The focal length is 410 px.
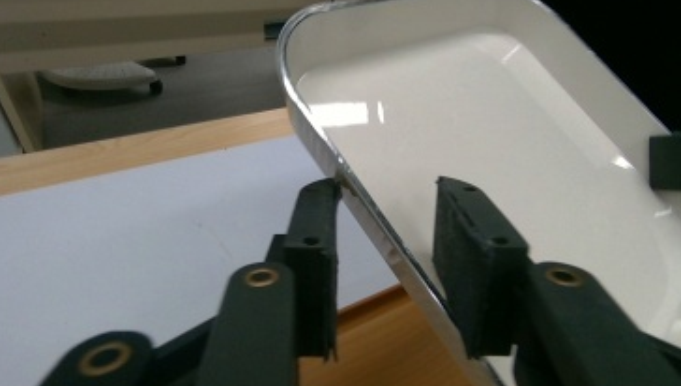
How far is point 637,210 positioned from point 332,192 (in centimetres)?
17.1

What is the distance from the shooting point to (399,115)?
18.9cm

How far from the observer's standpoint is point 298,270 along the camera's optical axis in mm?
75

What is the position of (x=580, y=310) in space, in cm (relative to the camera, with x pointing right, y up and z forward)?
(3.6, -1.8, 6.0)

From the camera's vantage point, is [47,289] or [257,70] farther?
[257,70]

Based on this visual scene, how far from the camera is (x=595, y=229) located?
7.24 inches

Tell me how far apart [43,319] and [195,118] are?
1436 mm

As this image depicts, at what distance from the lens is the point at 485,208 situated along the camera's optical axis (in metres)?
0.088

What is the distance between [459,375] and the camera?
232mm

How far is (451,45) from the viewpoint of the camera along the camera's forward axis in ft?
0.728

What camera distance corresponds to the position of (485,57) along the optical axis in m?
0.224

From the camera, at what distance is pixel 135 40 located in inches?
47.26

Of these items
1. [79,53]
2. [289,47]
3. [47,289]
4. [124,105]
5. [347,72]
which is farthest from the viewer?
[124,105]

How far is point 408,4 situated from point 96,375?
0.648 ft

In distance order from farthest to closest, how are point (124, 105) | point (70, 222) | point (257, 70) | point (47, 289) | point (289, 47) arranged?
point (257, 70) > point (124, 105) > point (70, 222) > point (47, 289) > point (289, 47)

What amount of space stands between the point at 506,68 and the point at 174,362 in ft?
0.728

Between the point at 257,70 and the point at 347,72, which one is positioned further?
the point at 257,70

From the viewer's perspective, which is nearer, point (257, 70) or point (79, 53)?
point (79, 53)

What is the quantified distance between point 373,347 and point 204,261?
131 millimetres

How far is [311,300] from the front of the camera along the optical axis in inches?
3.00

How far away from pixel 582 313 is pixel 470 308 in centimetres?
2.4

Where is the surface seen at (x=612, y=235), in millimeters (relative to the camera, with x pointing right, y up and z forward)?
(125, -19, 184)

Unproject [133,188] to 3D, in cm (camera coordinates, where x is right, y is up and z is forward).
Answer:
(-17.3, 0.4, 34.0)
